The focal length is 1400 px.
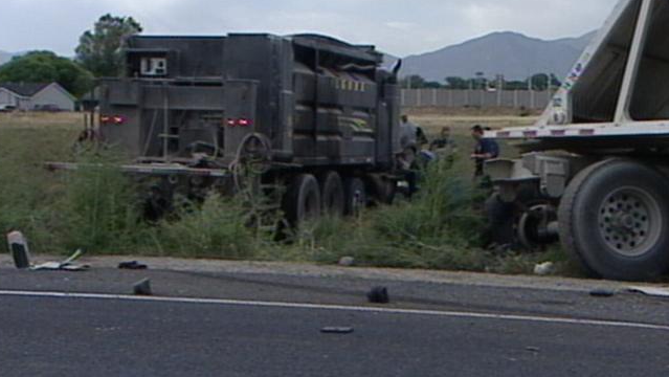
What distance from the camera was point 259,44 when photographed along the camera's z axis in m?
17.0

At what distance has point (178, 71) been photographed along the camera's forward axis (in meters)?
17.7

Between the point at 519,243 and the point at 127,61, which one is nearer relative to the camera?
the point at 519,243

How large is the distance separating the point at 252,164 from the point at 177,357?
8.27m

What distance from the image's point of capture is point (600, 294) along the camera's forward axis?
11333 millimetres

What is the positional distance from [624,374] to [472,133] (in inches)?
492

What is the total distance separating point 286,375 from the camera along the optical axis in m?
7.71

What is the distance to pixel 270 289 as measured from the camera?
1153 centimetres

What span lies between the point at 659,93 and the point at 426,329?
18.6ft

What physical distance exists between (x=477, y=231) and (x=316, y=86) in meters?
4.60

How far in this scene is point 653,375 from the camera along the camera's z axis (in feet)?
25.4

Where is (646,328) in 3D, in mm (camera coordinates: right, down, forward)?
(2105, 944, 9436)

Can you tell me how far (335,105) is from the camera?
19.3 meters

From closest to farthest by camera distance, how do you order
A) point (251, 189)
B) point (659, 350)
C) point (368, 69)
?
point (659, 350), point (251, 189), point (368, 69)

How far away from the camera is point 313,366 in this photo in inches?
313

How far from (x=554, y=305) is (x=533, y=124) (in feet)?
12.0

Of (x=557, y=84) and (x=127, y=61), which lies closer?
(x=557, y=84)

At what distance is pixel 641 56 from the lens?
13043mm

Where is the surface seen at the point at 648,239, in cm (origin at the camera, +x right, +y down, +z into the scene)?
(287, 46, 1275)

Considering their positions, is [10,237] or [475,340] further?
[10,237]

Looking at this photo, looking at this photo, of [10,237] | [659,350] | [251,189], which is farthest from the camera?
[251,189]

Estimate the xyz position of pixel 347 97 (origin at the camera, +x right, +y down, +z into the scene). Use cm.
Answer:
(18, -128, 1984)

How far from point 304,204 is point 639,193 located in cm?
613
